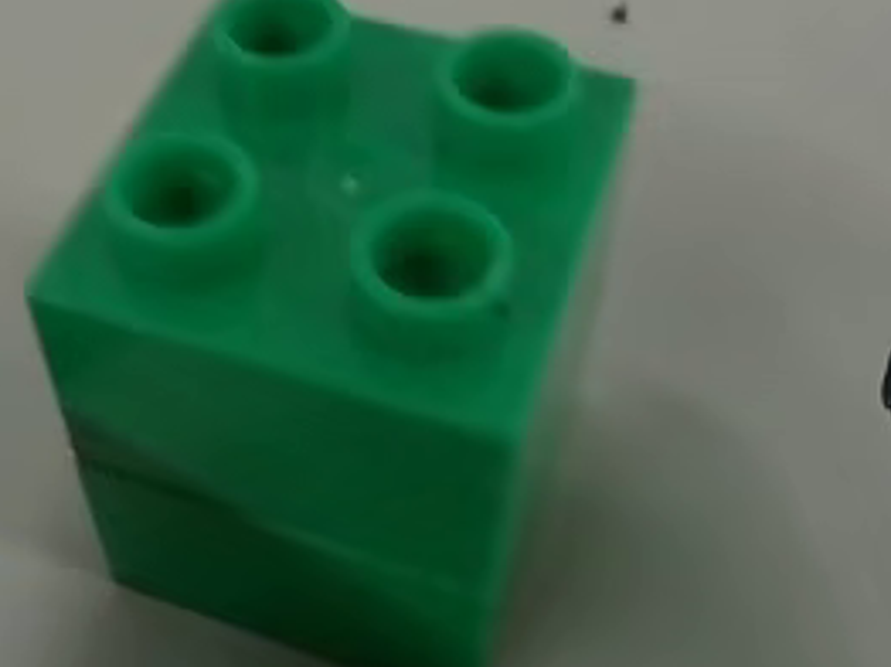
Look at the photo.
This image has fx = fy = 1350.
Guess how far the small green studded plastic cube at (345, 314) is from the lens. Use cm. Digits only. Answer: 8.9
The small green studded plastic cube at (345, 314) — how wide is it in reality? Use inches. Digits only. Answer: 1.4
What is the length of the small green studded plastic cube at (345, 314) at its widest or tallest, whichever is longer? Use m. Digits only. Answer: 0.051
